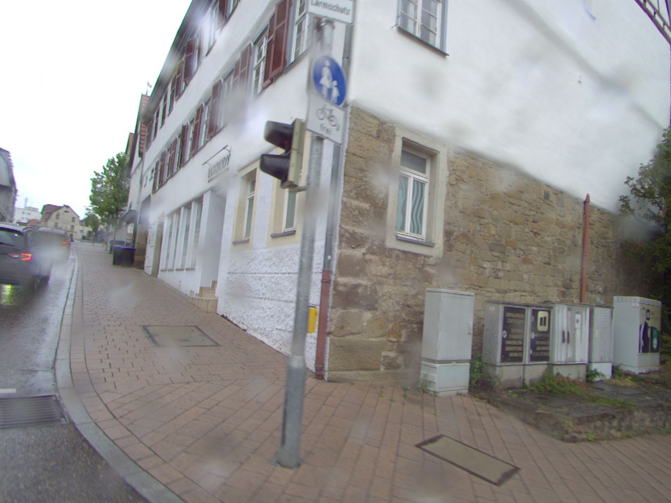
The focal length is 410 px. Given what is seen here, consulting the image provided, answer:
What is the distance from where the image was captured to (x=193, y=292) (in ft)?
38.5

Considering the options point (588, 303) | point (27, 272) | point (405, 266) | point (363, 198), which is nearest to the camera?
point (363, 198)

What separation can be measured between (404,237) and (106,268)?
19070mm

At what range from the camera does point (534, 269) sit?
8.33m

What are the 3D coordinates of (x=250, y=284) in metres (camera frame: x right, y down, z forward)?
(-1.68, 0.63, 8.17)

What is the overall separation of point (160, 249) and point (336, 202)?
14.7 m

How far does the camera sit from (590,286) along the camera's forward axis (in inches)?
384

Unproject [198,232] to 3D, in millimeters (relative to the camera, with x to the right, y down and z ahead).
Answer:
(-3974, -514, 12162)

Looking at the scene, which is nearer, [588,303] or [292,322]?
[292,322]

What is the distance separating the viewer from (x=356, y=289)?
574 cm

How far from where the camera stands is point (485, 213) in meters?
7.41

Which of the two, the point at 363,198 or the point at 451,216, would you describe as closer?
the point at 363,198

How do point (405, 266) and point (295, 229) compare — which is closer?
point (405, 266)

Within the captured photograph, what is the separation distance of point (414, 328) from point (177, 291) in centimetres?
909

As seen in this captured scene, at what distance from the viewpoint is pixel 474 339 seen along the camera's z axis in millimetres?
6368

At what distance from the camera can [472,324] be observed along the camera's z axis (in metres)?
6.08

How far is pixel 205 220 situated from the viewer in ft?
37.8

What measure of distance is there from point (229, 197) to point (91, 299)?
13.2 feet

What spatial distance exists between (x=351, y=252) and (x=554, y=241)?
17.9 feet

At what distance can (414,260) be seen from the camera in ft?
20.9

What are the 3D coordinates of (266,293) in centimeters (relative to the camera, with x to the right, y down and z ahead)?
(-124, 73, 744)

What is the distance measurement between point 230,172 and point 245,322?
3.71 m

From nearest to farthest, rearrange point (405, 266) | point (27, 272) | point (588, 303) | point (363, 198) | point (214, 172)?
point (363, 198)
point (405, 266)
point (27, 272)
point (588, 303)
point (214, 172)
